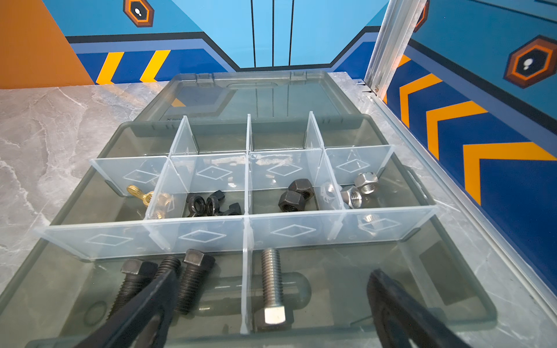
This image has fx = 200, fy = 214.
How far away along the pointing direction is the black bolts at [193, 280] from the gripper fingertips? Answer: Approximately 37 mm
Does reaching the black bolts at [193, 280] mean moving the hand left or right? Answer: Left
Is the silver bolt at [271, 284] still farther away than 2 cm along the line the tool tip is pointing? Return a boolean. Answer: True
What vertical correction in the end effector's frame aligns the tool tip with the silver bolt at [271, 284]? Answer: Down by 53 mm
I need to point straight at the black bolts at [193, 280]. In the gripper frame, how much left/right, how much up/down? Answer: Left by 63 mm, down by 52 mm
